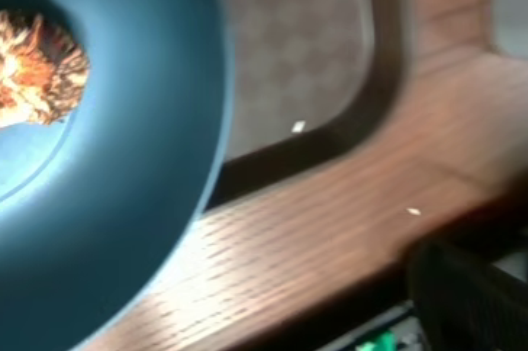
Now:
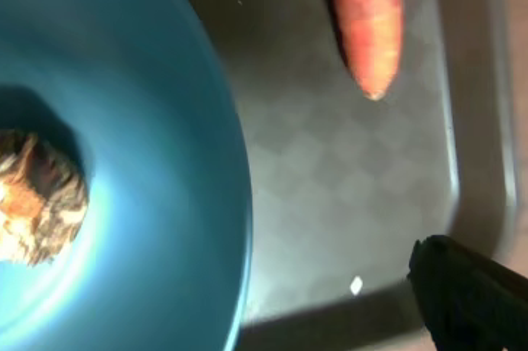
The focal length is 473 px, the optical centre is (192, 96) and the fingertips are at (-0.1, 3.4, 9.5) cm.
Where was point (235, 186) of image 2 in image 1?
[214, 41]
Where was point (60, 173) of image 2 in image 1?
[66, 43]
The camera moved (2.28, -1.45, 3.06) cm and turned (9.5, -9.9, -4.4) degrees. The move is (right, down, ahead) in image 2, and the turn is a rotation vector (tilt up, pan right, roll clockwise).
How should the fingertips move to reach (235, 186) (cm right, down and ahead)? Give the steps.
In image 1: (214, 41)
Lens distortion: small
Corrected for the turn = (214, 41) rotated by (-9.5, 9.9, 4.4) degrees = (298, 125)
Disparity in x = 298 - 235 = 63 px
Pixels from centre = 298 - 192 = 106 px
Depth = (focal length * move right - pixels from centre * move ahead) / disparity = (473 * 2.28 - 106 * 3.06) / 63 = (1078.44 - 324.36) / 63 = 754.08 / 63 = 12.0 cm
Right of the camera = (x - centre x) * depth / focal length = (235 - 192) * 12.0 / 473 = 1.1 cm
Down from the camera = (y - centre y) * depth / focal length = (186 - 96) * 12.0 / 473 = 2.3 cm
Offset = (right, down, depth) - fingertips = (1.1, 2.3, 12.0) - (-0.1, 3.4, 9.5) = (1.2, -1.1, 2.5) cm
Would closing now pinch that exact spot? no
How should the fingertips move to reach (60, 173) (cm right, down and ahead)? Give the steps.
In image 1: (66, 43)
Lens distortion: small
Corrected for the turn = (66, 43) rotated by (-9.5, 9.9, 4.4) degrees = (152, 116)
Disparity in x = 152 - 60 = 92 px
Pixels from centre = 152 - 192 = -40 px
Depth = (focal length * move right - pixels from centre * move ahead) / disparity = (473 * 2.28 - (-40) * 3.06) / 92 = (1078.44 - (-122.4)) / 92 = 1200.84 / 92 = 13.1 cm
Right of the camera = (x - centre x) * depth / focal length = (60 - 192) * 13.1 / 473 = -3.7 cm
Down from the camera = (y - centre y) * depth / focal length = (173 - 96) * 13.1 / 473 = 2.1 cm
Offset = (right, down, depth) - fingertips = (-3.7, 2.1, 13.1) - (-0.1, 3.4, 9.5) = (-3.6, -1.3, 3.6) cm
Would closing now pinch that exact spot? no
